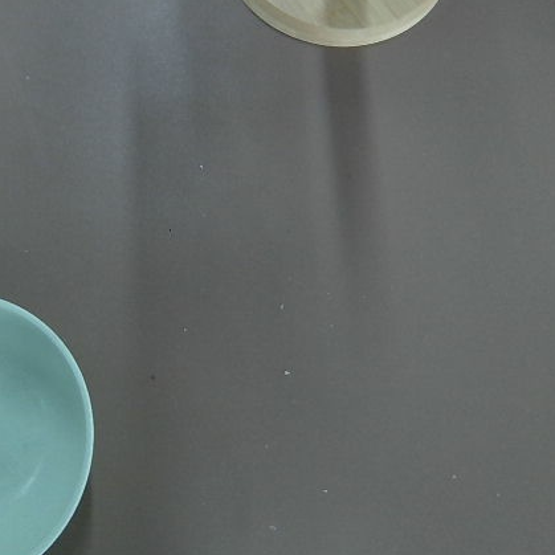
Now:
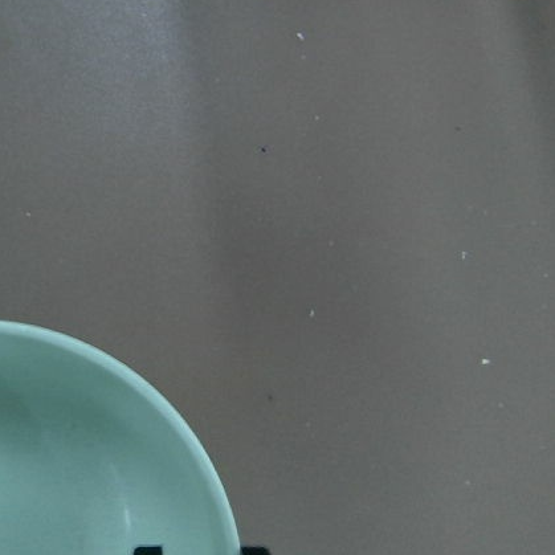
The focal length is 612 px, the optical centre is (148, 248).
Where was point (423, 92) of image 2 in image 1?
[270, 207]
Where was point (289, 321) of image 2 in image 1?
[170, 333]
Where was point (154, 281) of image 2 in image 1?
[93, 299]
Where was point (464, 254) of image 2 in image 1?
[282, 307]
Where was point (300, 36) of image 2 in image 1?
[201, 167]
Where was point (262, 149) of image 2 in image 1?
[170, 229]
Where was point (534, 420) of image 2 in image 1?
[313, 414]
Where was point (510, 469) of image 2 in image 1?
[294, 442]
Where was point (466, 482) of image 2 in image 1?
[266, 446]
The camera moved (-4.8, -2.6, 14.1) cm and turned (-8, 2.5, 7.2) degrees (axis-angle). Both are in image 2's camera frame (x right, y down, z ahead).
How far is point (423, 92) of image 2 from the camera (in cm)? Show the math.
In image 1: (270, 207)
Lens distortion: small
With the camera's turn undone = (270, 207) rotated by (8, -2.5, -7.2) degrees = (233, 107)
Parallax in x = 233 - 423 = -190 px
Pixels from centre = 233 - 148 = 85 px
Depth = (focal length * move right - pixels from centre * move ahead) / parallax = (612 * (-4.8) - 85 * 14.1) / (-190) = (-2937.6 - 1198.5) / (-190) = -4136.1 / (-190) = 21.8 cm
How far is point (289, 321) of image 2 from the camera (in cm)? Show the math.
In image 1: (170, 333)
Lens distortion: small
With the camera's turn undone = (170, 333) rotated by (8, -2.5, -7.2) degrees = (148, 245)
Parallax in x = 148 - 289 = -141 px
Pixels from centre = 148 - 148 = 0 px
Depth = (focal length * move right - pixels from centre * move ahead) / parallax = (612 * (-4.8) - 0 * 14.1) / (-141) = (-2937.6 - 0) / (-141) = -2937.6 / (-141) = 20.8 cm
